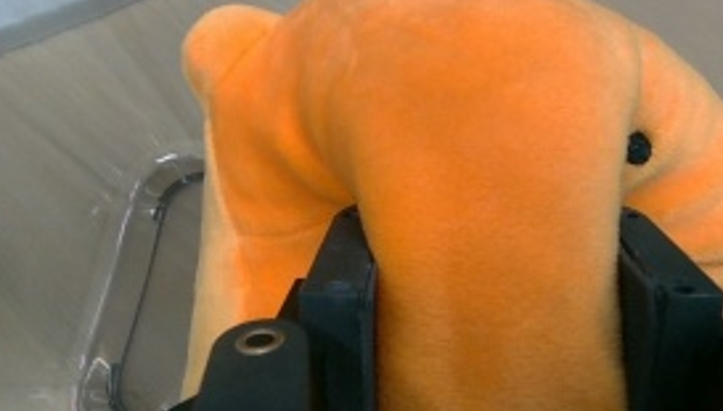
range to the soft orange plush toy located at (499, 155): 7.6 centimetres
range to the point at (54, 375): 23.5 centimetres
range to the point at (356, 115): 8.6 centimetres
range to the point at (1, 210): 26.0 centimetres
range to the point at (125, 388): 22.9 centimetres
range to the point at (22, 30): 29.1 centimetres
